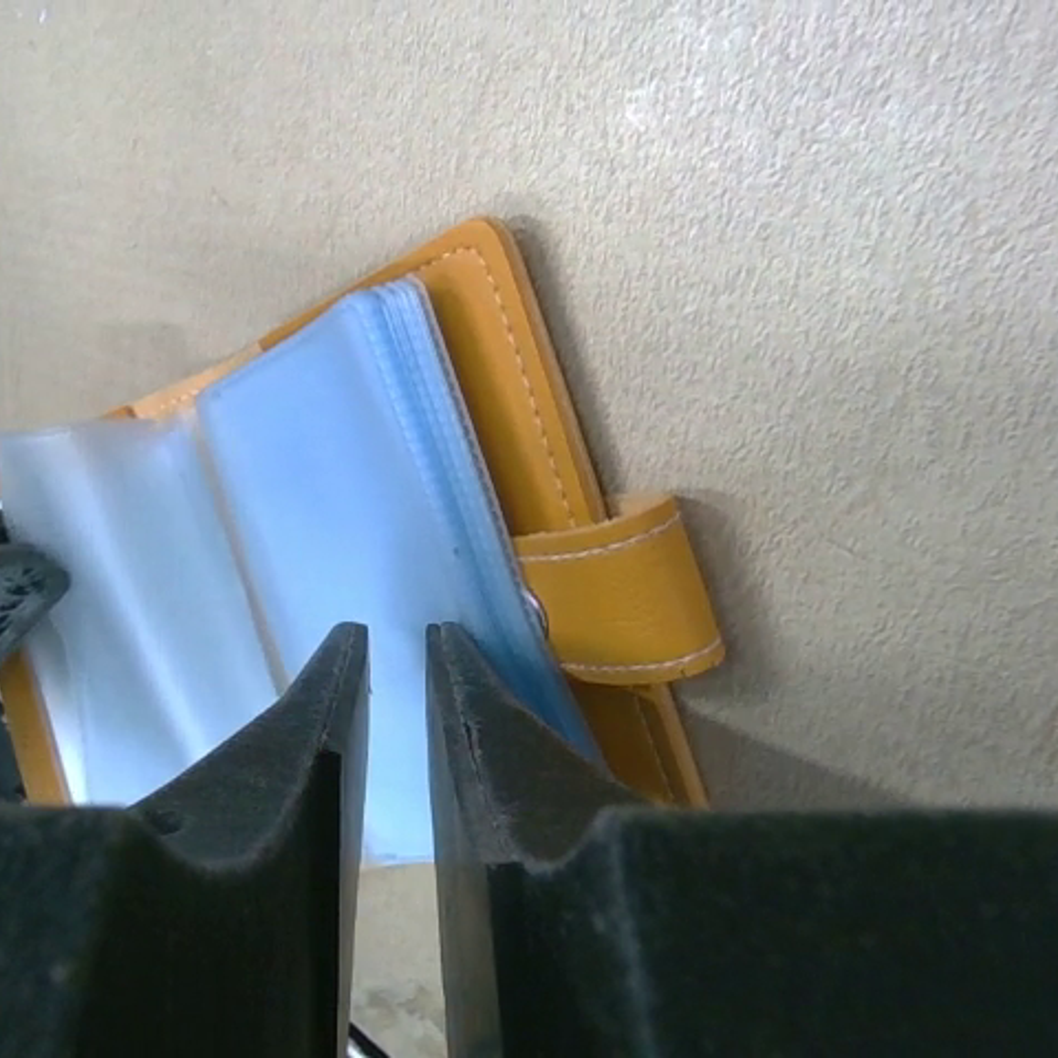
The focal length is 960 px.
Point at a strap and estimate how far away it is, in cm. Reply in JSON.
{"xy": [613, 574], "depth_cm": 12.1}
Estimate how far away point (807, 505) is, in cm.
11.3
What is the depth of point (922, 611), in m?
0.107
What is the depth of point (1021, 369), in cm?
9.4
